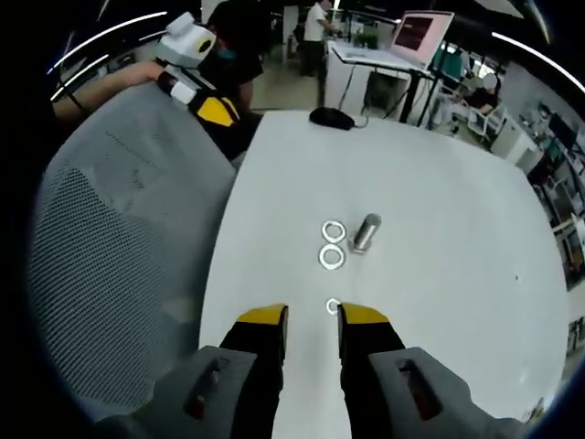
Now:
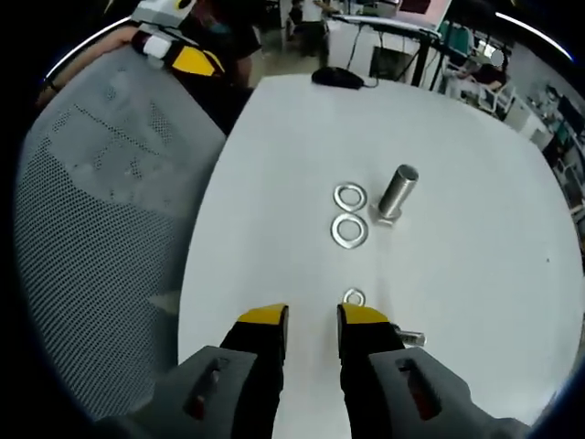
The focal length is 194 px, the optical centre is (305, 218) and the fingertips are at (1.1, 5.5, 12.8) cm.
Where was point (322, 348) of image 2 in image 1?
[319, 352]
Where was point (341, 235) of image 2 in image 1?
[326, 260]
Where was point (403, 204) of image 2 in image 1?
[373, 237]
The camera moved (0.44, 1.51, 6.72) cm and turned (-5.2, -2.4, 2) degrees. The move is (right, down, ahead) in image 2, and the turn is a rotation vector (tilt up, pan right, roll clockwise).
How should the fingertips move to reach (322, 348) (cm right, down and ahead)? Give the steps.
In image 1: (319, 352)
Lens distortion: too large to triangulate
Estimated depth ≈ 13.3 cm
Right of the camera ≈ 1.3 cm
Down from the camera ≈ 10.7 cm
From the fingertips = (right, down, depth) - fingertips = (1.3, 10.7, 13.3) - (1.1, 5.5, 12.8) = (0.2, 5.2, 0.5) cm
Would the fingertips close on that exact spot? no
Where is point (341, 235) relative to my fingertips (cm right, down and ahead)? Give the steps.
In image 1: (326, 260)
Lens distortion: small
Without the rotation = (326, 260) rotated by (5.2, 2.4, -2) degrees = (335, 241)
Parallax in x = 335 - 341 = -6 px, too small to triangulate
Estimated depth ≈ 18.0 cm
Right of the camera = (x - centre x) × depth / focal length = (341 - 305) × 18.0 / 194 = 3.3 cm
Down from the camera = (y - centre y) × depth / focal length = (235 - 218) × 18.0 / 194 = 1.6 cm
From the fingertips = (right, down, depth) - fingertips = (3.3, 1.6, 18.0) - (1.1, 5.5, 12.8) = (2.2, -3.9, 5.2) cm
Would the fingertips close on that exact spot? no
